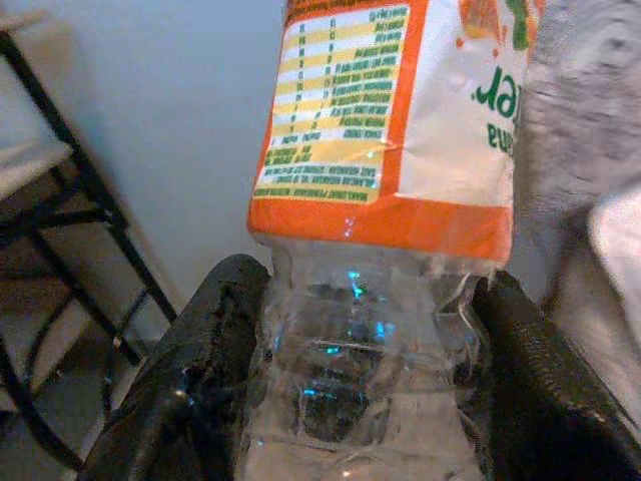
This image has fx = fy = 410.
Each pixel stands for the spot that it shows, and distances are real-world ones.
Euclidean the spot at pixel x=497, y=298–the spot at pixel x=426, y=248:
24 millimetres
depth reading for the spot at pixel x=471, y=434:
70 millimetres
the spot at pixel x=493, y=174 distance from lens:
66 millimetres
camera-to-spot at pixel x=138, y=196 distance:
780 millimetres
